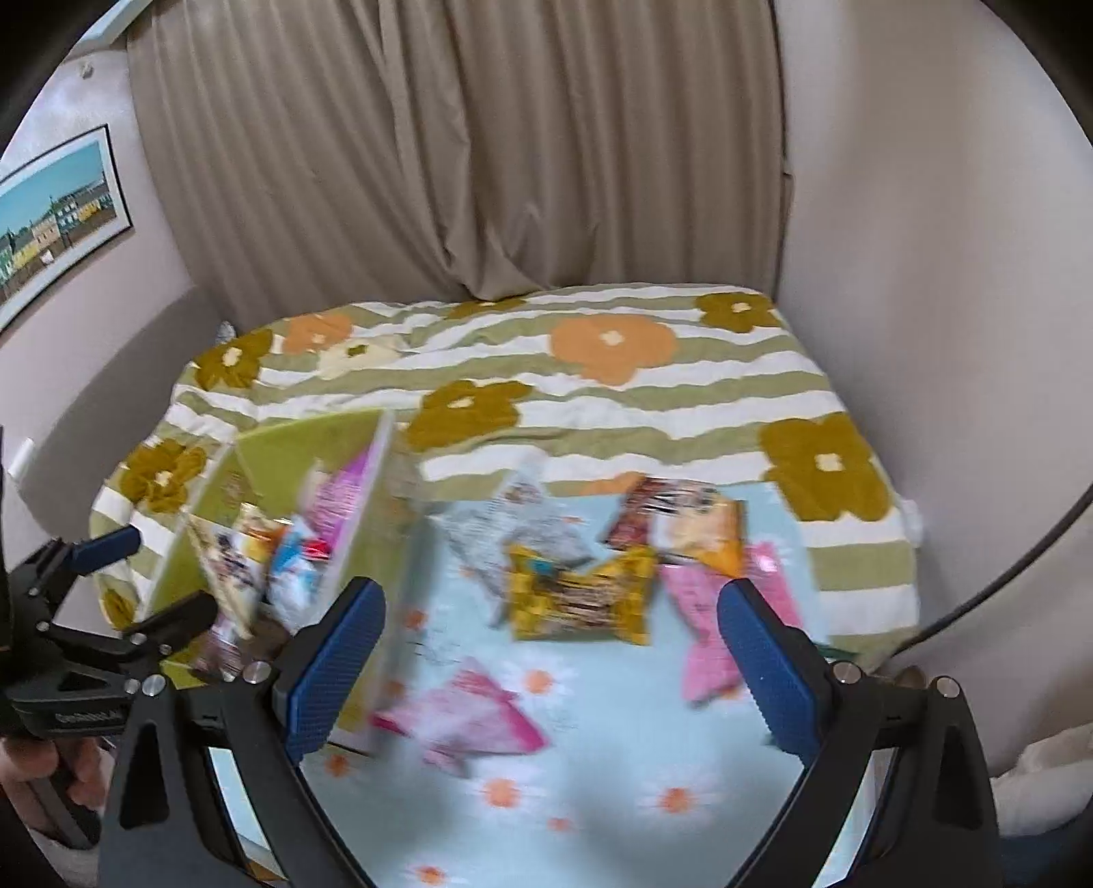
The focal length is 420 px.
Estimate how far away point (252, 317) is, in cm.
121.2
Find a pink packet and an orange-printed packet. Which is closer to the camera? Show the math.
Pink packet: at (464, 716), depth ≈ 24.5 cm
Orange-printed packet: at (552, 602), depth ≈ 31.4 cm
Comparison: 24.5 < 31.4
Closer to the camera: pink packet
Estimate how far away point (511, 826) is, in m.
0.219
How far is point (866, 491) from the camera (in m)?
0.541
